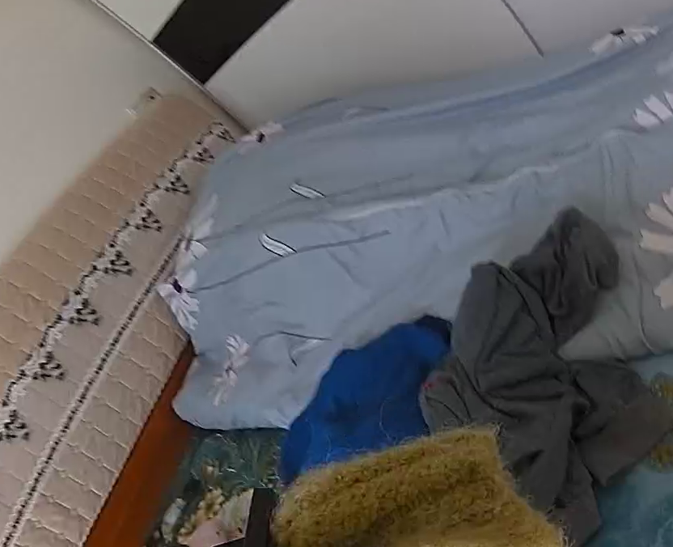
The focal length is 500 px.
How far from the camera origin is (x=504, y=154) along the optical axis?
848 mm

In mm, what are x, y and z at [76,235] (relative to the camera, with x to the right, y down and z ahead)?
(-635, -115, 1110)

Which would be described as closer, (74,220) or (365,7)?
(74,220)

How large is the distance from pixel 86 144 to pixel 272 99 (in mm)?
661

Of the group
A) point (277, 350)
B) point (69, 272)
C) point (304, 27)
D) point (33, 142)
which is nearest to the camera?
point (277, 350)

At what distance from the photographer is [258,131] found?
1251 mm

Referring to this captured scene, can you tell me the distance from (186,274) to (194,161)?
472mm

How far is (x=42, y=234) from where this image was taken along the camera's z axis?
1073 mm

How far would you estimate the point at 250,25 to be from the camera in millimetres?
1522

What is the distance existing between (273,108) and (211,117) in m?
0.27

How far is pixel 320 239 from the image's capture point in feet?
2.97

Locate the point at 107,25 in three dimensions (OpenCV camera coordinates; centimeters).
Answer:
(-81.1, -97.5, 156.0)

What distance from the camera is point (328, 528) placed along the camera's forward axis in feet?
0.30

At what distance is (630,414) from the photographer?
16.65 inches

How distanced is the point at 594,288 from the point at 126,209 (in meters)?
1.10

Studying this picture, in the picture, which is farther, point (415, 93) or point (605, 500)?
point (415, 93)

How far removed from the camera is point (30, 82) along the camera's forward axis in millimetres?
1285

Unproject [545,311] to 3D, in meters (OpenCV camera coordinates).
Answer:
(0.246, 0.037, 0.548)

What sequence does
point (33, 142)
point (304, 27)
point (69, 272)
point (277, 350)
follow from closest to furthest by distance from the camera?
point (277, 350), point (69, 272), point (33, 142), point (304, 27)

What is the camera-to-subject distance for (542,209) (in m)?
0.68

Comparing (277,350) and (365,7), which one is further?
(365,7)

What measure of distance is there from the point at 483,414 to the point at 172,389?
0.85m

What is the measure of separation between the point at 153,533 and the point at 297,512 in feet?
3.45
